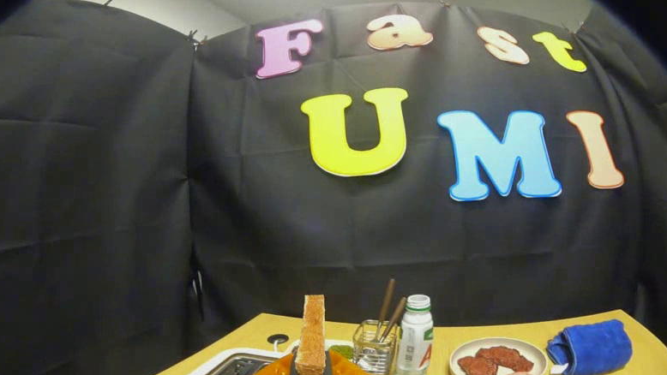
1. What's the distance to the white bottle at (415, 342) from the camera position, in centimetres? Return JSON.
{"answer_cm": 33.3}
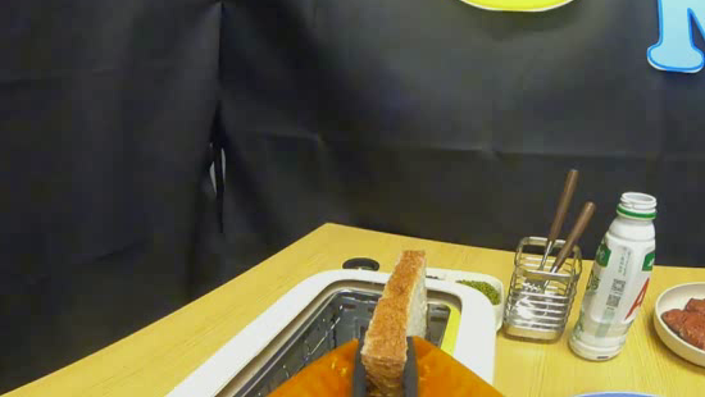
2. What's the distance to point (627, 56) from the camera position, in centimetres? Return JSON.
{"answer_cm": 52.9}
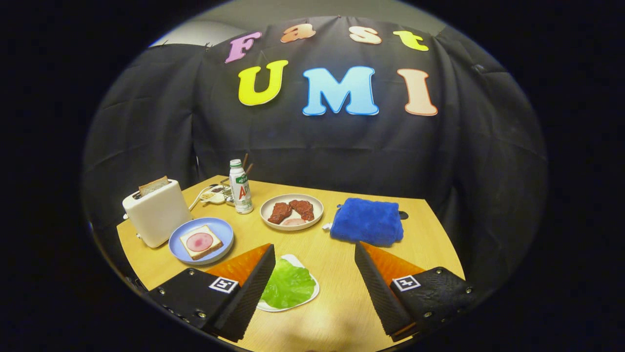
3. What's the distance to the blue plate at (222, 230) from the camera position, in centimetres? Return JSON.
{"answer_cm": 36.1}
